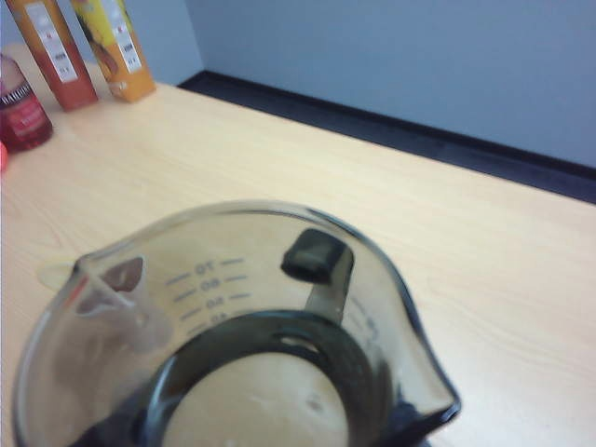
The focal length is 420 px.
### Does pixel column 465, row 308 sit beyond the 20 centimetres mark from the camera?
yep

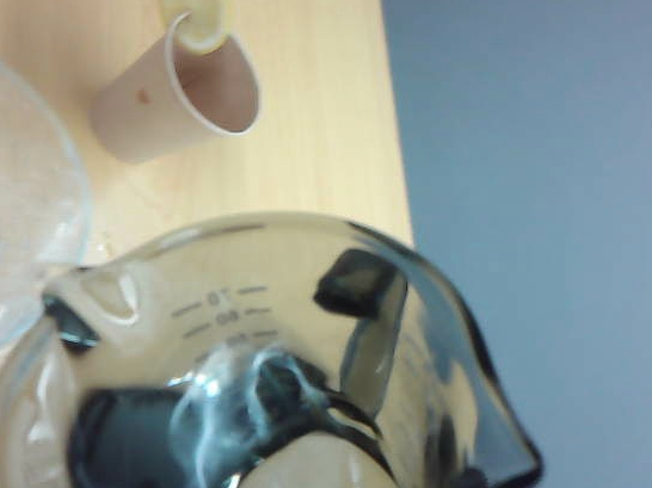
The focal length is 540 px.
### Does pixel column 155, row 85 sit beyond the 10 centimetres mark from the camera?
yep

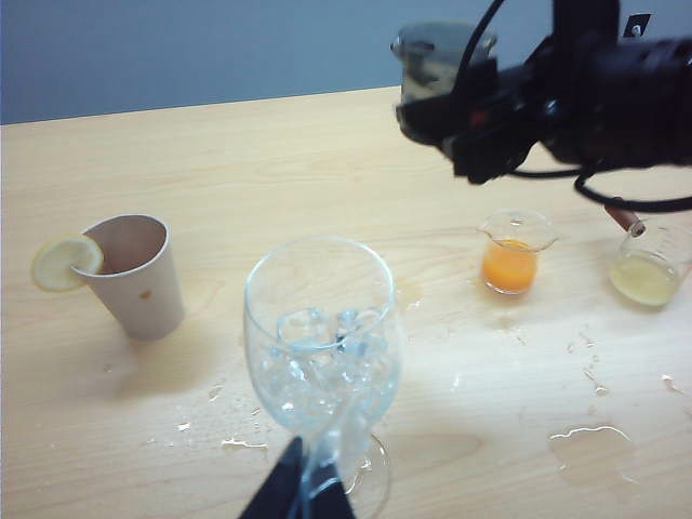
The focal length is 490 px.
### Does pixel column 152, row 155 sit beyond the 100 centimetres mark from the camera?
nope

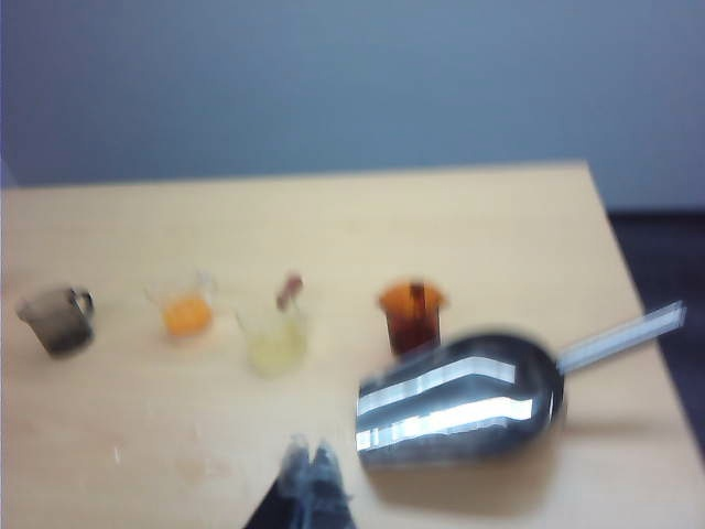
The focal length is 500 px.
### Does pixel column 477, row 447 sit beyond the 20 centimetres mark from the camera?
yep

